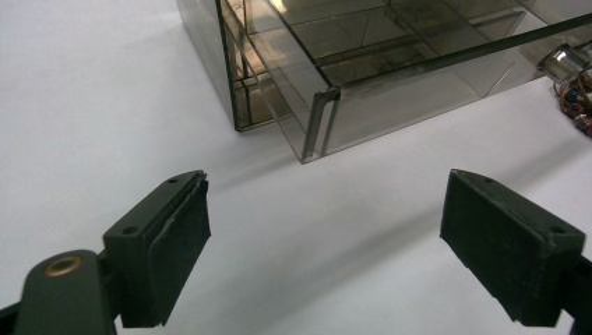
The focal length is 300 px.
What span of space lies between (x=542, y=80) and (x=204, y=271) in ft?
0.922

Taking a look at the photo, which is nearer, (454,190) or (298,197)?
(454,190)

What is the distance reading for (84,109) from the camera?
188mm

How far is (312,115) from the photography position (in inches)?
2.97

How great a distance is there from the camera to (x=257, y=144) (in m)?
0.183

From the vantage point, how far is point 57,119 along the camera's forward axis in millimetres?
182

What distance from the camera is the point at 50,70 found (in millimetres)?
204

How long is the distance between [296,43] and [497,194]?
6.6 centimetres

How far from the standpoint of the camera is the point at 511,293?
0.070 metres

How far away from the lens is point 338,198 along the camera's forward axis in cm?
16.7

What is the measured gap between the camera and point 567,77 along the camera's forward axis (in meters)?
0.107

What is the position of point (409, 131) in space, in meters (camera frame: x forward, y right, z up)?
(0.197, 0.074, 0.023)

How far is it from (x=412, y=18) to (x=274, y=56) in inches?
4.51

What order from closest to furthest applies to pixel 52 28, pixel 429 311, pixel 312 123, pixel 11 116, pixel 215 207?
pixel 312 123 < pixel 429 311 < pixel 215 207 < pixel 11 116 < pixel 52 28

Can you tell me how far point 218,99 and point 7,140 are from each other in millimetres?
120

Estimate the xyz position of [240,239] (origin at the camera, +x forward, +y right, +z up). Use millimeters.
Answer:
(151, -28, -36)

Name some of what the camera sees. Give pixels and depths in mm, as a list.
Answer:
- box (349, 63): 182 mm

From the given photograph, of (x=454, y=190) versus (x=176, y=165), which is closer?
(x=454, y=190)
